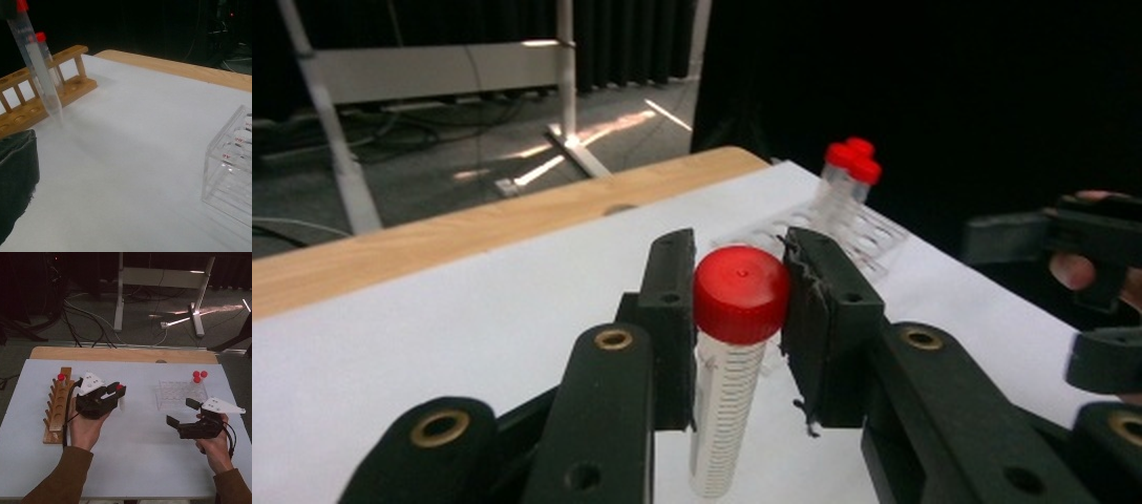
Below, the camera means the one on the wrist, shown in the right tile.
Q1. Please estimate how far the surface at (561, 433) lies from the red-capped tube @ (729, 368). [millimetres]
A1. Looks like 56 millimetres.

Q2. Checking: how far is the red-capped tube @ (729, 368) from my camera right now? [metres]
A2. About 0.099 metres.

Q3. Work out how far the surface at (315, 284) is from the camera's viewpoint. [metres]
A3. Roughly 0.357 metres.

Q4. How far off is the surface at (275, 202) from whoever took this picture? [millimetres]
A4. It's about 1328 millimetres away.

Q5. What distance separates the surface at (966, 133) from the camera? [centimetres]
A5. Roughly 90.1 centimetres from the viewpoint.

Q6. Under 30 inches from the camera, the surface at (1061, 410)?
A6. Yes

